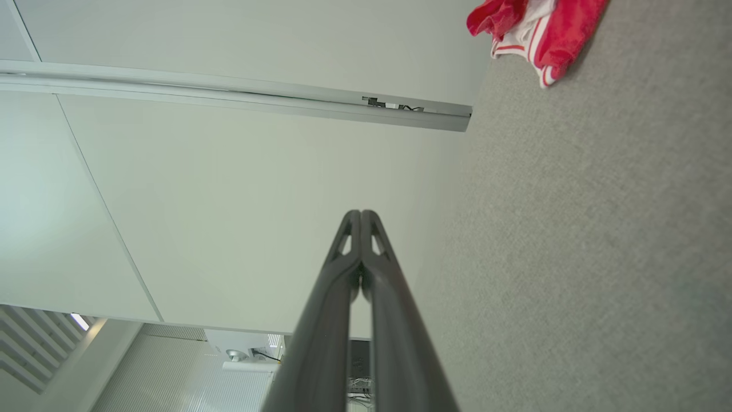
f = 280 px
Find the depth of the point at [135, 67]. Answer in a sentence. The camera is 609 mm from the point at [135, 67].
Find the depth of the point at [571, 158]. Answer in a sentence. The camera is 182 mm from the point at [571, 158].
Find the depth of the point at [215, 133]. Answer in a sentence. The camera is 695 mm from the point at [215, 133].
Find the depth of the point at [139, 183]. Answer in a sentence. The camera is 783 mm from the point at [139, 183].
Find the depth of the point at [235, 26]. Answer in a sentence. The camera is 565 mm from the point at [235, 26].
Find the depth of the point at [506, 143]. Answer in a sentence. The camera is 264 mm from the point at [506, 143].
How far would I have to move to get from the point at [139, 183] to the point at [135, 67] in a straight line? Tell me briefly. About 331 mm, straight-line.
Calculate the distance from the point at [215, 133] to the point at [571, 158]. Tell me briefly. Best guess: 735 mm.
